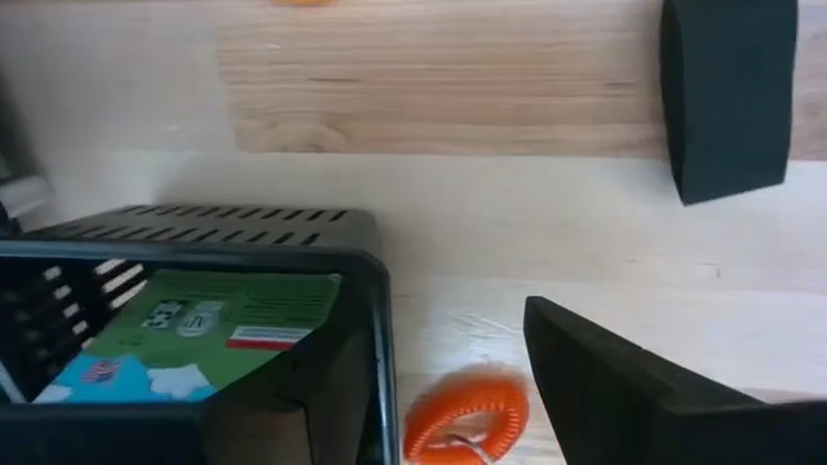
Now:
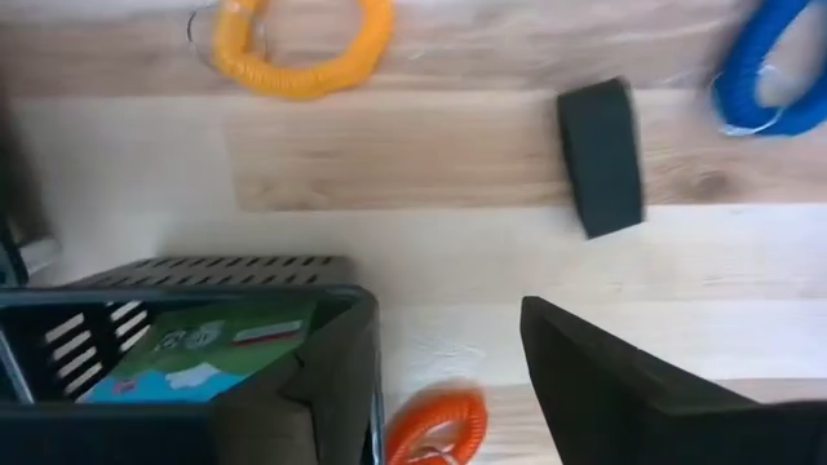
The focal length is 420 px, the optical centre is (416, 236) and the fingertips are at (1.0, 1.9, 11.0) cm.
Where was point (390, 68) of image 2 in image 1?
out of view
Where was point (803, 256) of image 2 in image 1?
out of view
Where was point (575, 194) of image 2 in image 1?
[671, 142]
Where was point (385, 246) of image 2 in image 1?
[417, 200]
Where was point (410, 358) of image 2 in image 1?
[440, 335]
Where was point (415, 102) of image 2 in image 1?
[460, 5]
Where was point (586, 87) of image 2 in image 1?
out of view
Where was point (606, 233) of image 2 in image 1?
[717, 197]
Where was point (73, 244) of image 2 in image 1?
[63, 184]
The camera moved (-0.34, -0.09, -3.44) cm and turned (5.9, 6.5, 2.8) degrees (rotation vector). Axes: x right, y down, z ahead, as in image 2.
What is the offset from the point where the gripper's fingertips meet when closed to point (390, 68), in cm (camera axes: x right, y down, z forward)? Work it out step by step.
Same point in image 1: out of view, so can't triangulate
Depth by eye ≈ 14.5 cm
Right of the camera = (x − centre x) × depth / focal length = (390 − 416) × 14.5 / 420 = -0.9 cm
Down from the camera = (y − centre y) × depth / focal length = (68 − 236) × 14.5 / 420 = -5.8 cm
Offset = (right, down, depth) − fingertips = (-0.9, -5.8, 14.5) − (1.0, 1.9, 11.0) = (-1.9, -7.7, 3.5) cm
Between the fingers? no
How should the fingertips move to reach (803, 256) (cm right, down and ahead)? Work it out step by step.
Same point in image 1: out of view, so can't triangulate
Depth by eye ≈ 17.5 cm
Right of the camera ≈ 16.3 cm
Down from the camera ≈ 0.8 cm
Offset = (right, down, depth) − fingertips = (16.3, 0.8, 17.5) − (1.0, 1.9, 11.0) = (15.3, -1.1, 6.5) cm
Between the fingers? no
